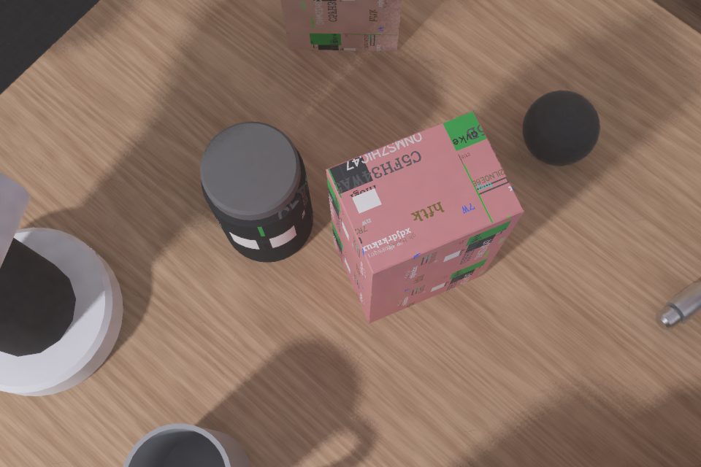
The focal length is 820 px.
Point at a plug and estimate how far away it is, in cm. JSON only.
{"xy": [680, 308], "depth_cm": 59.0}
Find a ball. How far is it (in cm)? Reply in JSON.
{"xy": [561, 128], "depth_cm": 59.1}
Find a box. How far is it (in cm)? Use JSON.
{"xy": [420, 214], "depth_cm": 45.9}
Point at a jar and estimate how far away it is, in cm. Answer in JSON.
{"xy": [258, 190], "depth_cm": 51.1}
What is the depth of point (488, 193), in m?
0.462
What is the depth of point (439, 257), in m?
0.485
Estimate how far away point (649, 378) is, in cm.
59.6
